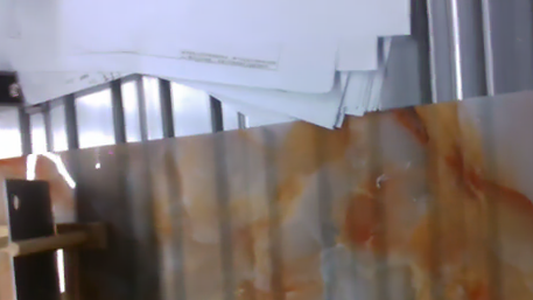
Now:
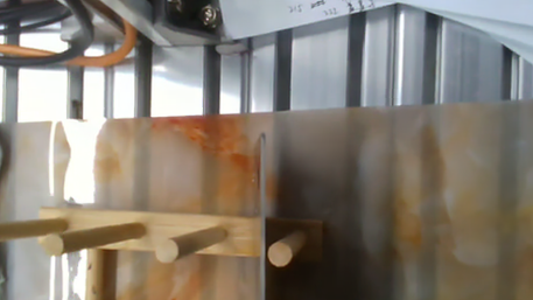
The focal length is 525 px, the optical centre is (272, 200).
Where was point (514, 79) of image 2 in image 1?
[224, 117]
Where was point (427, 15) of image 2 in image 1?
[159, 80]
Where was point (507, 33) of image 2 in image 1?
[210, 88]
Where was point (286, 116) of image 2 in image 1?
[76, 152]
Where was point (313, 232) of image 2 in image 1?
[98, 230]
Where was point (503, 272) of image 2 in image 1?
[224, 246]
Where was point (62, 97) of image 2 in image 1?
out of view
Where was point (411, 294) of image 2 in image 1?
[168, 266]
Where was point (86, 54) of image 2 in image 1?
out of view
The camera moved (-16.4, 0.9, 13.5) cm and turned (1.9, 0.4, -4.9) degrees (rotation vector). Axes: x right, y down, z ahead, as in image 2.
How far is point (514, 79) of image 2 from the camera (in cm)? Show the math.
Same point in image 1: (224, 117)
Lens distortion: small
Without the rotation = (224, 117) rotated by (-1.9, -0.4, 4.9) degrees = (227, 131)
Shift in x = 227 - 514 = -287 px
Pixels from centre = 227 - 272 = -45 px
Depth = (focal length * move right - pixels from centre * move ahead) / shift = (525 * (-16.4) - (-45) * 13.5) / (-287) = (-8610 - (-607.5)) / (-287) = -8002.5 / (-287) = 27.9 cm
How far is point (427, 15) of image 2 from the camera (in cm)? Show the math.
Same point in image 1: (159, 80)
Lens distortion: small
Without the rotation = (159, 80) rotated by (-1.9, -0.4, 4.9) degrees = (166, 89)
Shift in x = 166 - 427 = -261 px
Pixels from centre = 166 - 272 = -106 px
Depth = (focal length * move right - pixels from centre * move ahead) / shift = (525 * (-16.4) - (-106) * 13.5) / (-261) = (-8610 - (-1431)) / (-261) = -7179 / (-261) = 27.5 cm
